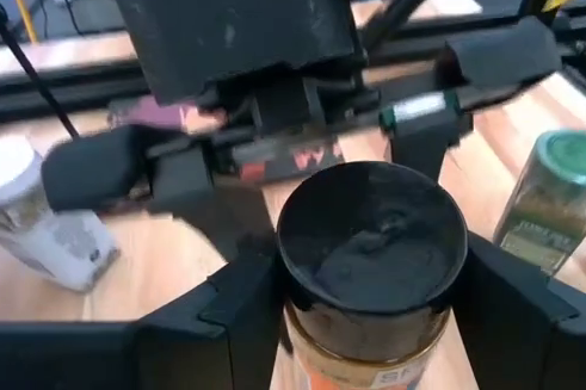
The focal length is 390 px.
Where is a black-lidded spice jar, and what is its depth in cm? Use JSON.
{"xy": [371, 224], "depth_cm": 9.4}
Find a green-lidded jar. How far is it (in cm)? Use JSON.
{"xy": [573, 173], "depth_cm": 19.6}
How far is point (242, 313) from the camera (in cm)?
6.4
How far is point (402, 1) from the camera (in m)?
0.42
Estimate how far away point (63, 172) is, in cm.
13.5
